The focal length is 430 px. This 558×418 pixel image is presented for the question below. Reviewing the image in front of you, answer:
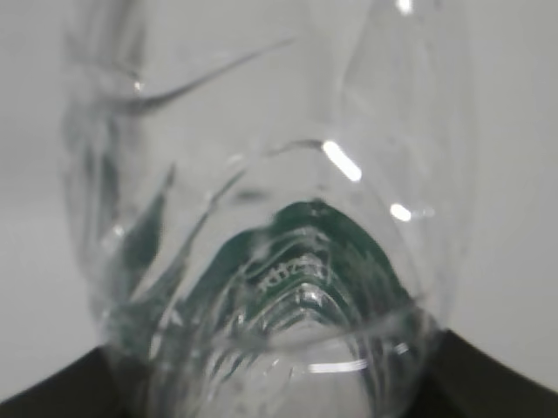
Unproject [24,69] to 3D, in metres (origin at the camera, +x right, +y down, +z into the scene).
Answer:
(-0.143, -0.070, 0.242)

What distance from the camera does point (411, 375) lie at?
7.9cm

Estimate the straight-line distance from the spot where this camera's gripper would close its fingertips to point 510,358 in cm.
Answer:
32.1

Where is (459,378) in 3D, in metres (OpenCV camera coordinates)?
(0.028, 0.029, 0.068)

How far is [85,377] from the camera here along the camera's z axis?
2.72 inches

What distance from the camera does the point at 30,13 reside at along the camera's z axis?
233 millimetres

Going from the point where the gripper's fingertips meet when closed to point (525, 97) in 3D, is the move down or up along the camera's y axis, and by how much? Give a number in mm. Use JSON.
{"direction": "up", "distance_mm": 105}

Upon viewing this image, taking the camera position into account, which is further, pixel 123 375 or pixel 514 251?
pixel 514 251

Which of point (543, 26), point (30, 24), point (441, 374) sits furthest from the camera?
point (543, 26)

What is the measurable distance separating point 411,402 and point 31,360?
1.109 ft

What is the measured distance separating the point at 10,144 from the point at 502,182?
357mm

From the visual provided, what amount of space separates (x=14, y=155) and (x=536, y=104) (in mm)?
382

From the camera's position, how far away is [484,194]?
1.173 feet

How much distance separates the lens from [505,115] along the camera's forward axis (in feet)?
1.165

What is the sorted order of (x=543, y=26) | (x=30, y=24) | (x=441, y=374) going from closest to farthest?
(x=441, y=374) < (x=30, y=24) < (x=543, y=26)

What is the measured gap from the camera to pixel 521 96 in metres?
0.354

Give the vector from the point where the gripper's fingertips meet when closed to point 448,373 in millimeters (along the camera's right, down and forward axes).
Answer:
(28, 4, -51)

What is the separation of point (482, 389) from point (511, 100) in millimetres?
347

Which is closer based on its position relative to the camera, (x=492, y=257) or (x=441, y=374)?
(x=441, y=374)

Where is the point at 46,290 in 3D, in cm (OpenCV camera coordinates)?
(-17.0, 7.0, 31.3)

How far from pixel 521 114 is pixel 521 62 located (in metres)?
0.043

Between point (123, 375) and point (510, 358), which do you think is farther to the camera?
point (510, 358)

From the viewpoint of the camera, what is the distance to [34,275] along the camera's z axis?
29.9 centimetres

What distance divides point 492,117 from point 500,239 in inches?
3.96

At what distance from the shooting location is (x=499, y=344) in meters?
0.358

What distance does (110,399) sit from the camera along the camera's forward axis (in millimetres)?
62

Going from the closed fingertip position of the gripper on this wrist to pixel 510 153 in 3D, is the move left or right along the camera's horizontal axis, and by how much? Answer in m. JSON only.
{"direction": "right", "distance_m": 0.190}
